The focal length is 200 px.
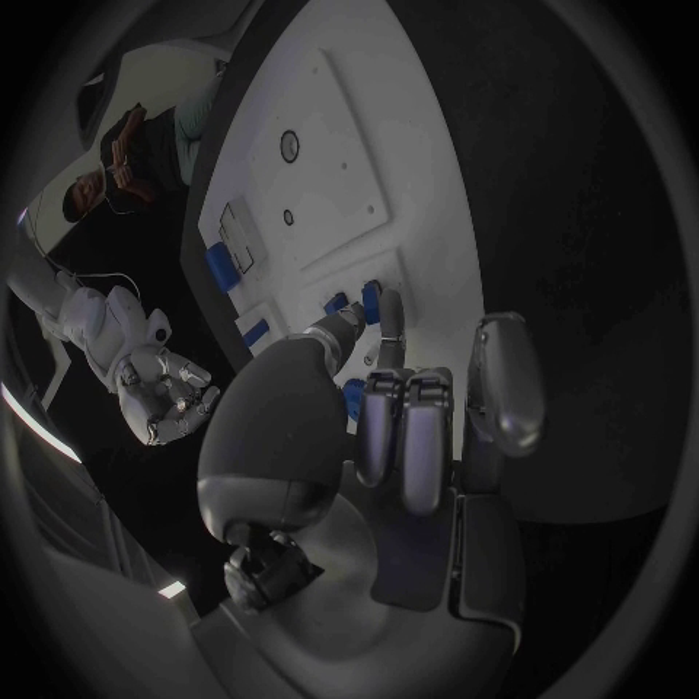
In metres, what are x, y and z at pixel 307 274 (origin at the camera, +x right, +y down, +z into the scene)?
(-0.045, -0.061, 0.190)

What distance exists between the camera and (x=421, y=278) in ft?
0.440

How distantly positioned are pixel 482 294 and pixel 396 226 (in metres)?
0.070

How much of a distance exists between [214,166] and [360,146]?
232 millimetres

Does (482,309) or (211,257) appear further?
(211,257)

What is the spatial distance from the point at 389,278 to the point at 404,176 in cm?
5.8

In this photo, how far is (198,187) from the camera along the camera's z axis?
22.7cm

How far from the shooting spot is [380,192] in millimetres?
111

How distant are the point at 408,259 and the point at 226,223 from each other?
0.214 m

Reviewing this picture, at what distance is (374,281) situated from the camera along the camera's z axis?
146mm

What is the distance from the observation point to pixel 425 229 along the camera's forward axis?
115mm

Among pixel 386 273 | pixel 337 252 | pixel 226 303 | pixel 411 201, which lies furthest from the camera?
pixel 226 303

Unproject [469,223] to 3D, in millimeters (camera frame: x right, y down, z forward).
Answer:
(71, -62, 98)

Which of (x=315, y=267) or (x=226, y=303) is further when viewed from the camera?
(x=226, y=303)

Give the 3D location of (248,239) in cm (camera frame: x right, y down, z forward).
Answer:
(-11.7, -9.9, 18.9)

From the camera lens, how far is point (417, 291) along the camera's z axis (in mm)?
141

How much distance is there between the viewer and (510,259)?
0.320ft

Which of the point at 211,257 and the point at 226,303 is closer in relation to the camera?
the point at 211,257

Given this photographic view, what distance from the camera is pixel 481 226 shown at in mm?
99

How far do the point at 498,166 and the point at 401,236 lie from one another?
2.96 inches

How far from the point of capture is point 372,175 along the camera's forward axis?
106mm

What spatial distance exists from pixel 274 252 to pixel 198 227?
233 mm

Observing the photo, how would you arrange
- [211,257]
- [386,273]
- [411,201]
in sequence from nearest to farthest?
[411,201], [386,273], [211,257]
